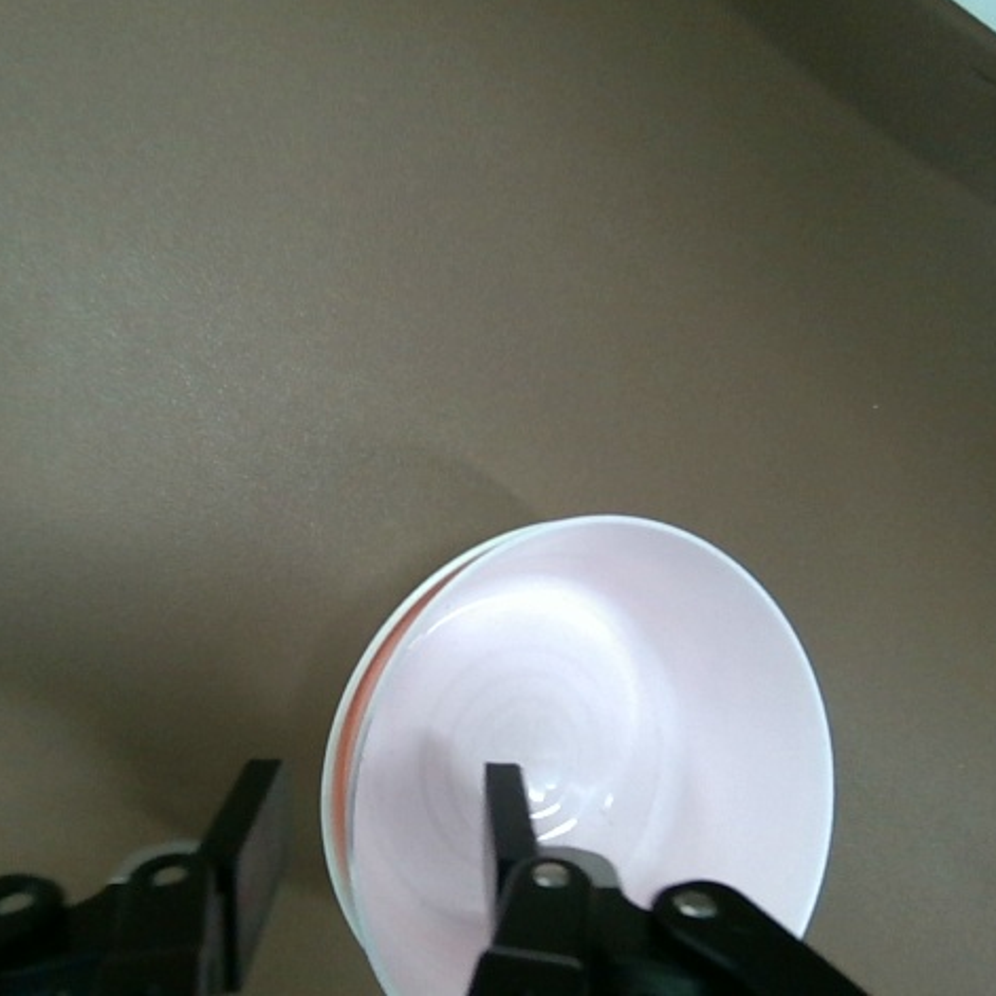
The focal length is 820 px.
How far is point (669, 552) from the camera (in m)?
0.191
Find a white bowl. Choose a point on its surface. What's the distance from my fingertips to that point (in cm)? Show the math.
Where the fingertips would meet: at (382, 807), depth ≈ 16.4 cm
White bowl: at (599, 652), depth ≈ 21.8 cm
Ahead = object depth − fingertip depth = 21.8 − 16.4 = 5.4 cm
Right of the fingertips ≈ 5.4 cm
Down from the fingertips ≈ -2.1 cm
Straight-line distance = √(ahead² + right² + down²) = √(5.4² + 5.4² + (-2.1)²) = 7.9 cm
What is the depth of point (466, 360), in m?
0.225
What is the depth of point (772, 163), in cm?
24.8
